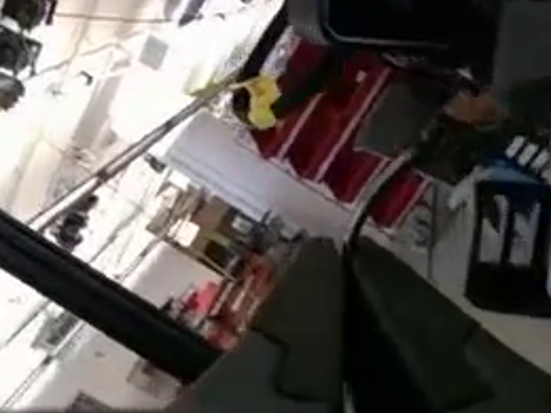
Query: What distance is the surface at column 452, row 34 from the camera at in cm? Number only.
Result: 19.0
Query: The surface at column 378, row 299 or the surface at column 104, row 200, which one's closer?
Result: surface at column 378, row 299
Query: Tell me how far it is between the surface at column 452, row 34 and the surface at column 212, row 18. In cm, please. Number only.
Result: 434.4
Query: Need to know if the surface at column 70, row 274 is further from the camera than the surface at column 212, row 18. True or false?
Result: False
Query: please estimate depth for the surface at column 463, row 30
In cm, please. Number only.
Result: 19.0
